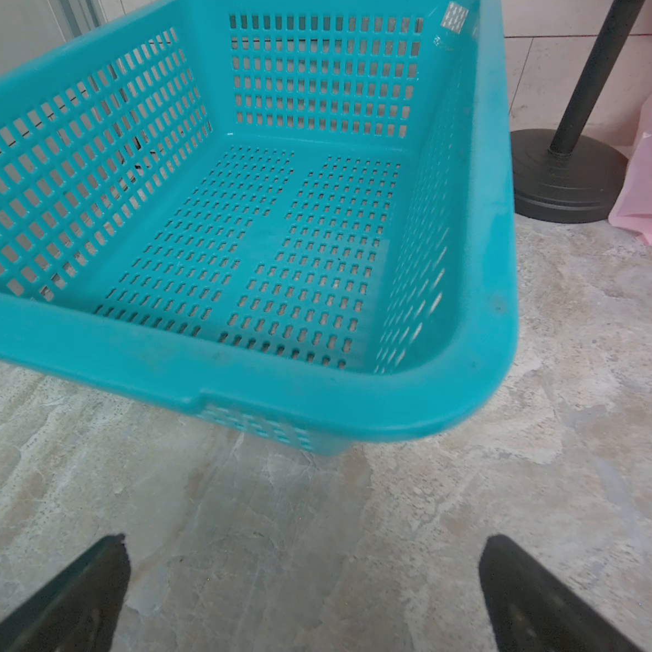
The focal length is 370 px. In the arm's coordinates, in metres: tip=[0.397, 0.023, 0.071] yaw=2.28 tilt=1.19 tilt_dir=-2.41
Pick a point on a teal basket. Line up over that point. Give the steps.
Teal basket: at (308, 390)
Spot straight below the gripper: (316, 588)
Gap right in the picture: about 0.002 m
Gap up in the picture: about 0.015 m
Picture right, in the arm's axes = (cos(yaw), sin(yaw)) = (cos(2.28), sin(2.28)) = (-0.651, 0.759)
Picture up, in the arm's axes = (-sin(yaw), cos(yaw)) = (-0.759, -0.651)
Move = gap right * picture right + gap up * picture up = 0.002 * (-0.651, 0.759) + 0.015 * (-0.759, -0.651) = (-0.013, -0.008) m
Target = tip + move = (0.397, 0.023) + (-0.013, -0.008) = (0.384, 0.015) m
Distance to move = sqrt((-0.013)^2 + (-0.008)^2) = 0.015 m
Lined up before the move (within 0.02 m)? 0.015 < 0.02, so yes
